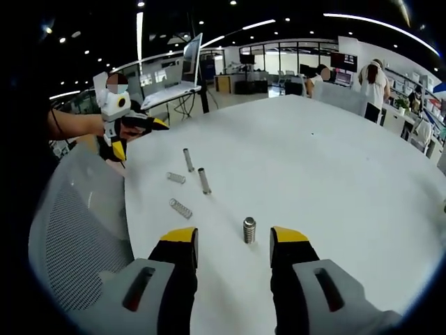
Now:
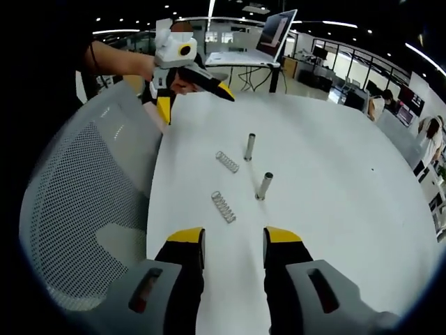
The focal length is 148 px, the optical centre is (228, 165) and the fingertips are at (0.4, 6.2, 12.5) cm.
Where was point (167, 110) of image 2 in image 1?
[121, 150]
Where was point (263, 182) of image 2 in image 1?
[200, 177]
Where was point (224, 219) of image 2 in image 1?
[184, 217]
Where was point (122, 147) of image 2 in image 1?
[96, 200]
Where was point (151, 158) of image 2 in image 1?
[120, 203]
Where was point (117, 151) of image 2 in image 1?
[91, 204]
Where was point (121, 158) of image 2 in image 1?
[97, 211]
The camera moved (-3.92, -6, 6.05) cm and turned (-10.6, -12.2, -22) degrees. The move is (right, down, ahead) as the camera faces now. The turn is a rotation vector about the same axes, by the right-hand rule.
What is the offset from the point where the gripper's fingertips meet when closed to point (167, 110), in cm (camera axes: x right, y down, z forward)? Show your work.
In image 1: (121, 150)
Lens distortion: too large to triangulate
Depth by eye ~ 21.6 cm
Right of the camera ~ -10.0 cm
Down from the camera ~ -9.0 cm
From the fingertips = (right, down, depth) - fingertips = (-10.0, -9.0, 21.6) - (0.4, 6.2, 12.5) = (-10.4, -15.2, 9.1) cm
Would the fingertips close on that exact spot? no
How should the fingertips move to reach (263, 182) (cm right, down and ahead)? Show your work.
In image 1: (200, 177)
Lens distortion: small
Corrected for the turn = (200, 177) rotated by (10.6, 12.2, 22) degrees = (234, 145)
Shift in y = 145 - 182 = -37 px
Pixels from centre = 145 - 165 = -20 px
Depth = (focal length * move down - pixels from centre * move ahead) / shift = (148 * (-6) - (-20) * 6.05) / (-37) = (-888 - (-121)) / (-37) = -767 / (-37) = 20.7 cm
Right of the camera = (x - centre x) * depth / focal length = (263 - 228) * 20.7 / 148 = 4.9 cm
Down from the camera = (y - centre y) * depth / focal length = (182 - 165) * 20.7 / 148 = 2.4 cm
From the fingertips = (right, down, depth) - fingertips = (4.9, 2.4, 20.7) - (0.4, 6.2, 12.5) = (4.5, -3.8, 8.2) cm
Would the fingertips close on that exact spot? no
